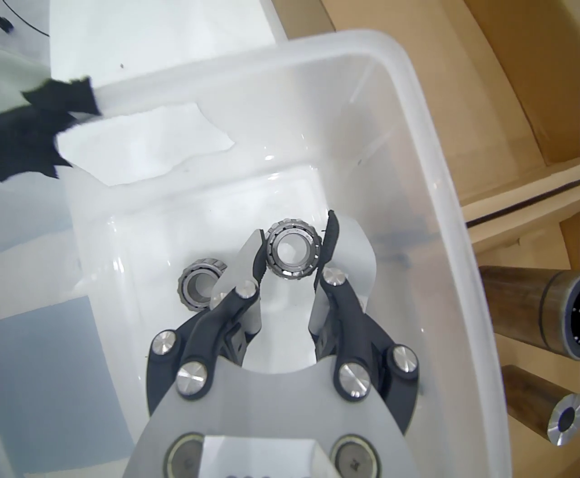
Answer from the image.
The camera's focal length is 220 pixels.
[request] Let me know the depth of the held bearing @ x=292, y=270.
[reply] 12.3 cm
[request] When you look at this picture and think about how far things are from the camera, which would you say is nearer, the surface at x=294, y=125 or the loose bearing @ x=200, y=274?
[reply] The surface at x=294, y=125
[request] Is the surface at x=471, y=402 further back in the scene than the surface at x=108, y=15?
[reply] No
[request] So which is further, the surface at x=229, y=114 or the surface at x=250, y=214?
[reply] The surface at x=250, y=214
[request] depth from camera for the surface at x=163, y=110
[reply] 8.4 cm
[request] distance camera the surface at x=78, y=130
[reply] 8.1 cm
